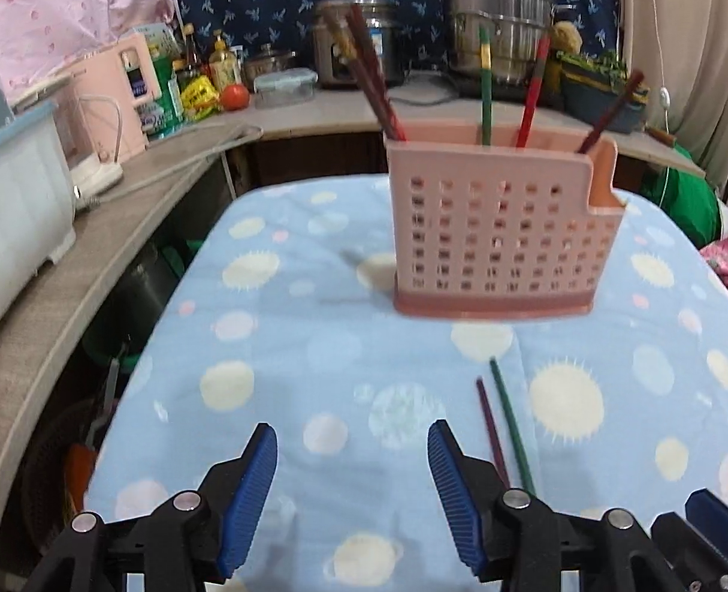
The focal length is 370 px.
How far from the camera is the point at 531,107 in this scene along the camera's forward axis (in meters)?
0.233

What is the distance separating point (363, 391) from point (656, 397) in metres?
0.239

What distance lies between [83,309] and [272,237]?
22.6cm

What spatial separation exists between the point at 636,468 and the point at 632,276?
8.77 inches

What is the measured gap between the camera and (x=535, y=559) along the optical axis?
51mm

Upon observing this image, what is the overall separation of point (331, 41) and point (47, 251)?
0.790 m

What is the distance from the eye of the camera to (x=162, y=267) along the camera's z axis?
1.860 ft

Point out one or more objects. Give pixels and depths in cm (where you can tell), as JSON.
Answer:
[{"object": "steel steamer pot", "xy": [500, 21]}, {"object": "pink kettle", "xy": [123, 99]}, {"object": "rice cooker", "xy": [350, 39]}, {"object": "pink perforated utensil basket", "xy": [500, 231], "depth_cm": 24.2}]

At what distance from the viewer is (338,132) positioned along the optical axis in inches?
25.27

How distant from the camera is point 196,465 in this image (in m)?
0.215

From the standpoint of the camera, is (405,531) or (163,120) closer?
(405,531)

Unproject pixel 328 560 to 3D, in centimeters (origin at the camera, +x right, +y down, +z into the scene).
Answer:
(-1.9, 14.8, 16.9)

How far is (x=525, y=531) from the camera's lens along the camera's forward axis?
0.059 m

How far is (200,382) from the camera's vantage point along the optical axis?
0.268m

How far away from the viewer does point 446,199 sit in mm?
236

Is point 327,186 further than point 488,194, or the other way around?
point 327,186

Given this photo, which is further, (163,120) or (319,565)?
(163,120)

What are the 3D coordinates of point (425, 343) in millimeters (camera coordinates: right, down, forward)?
(48, 37, 282)
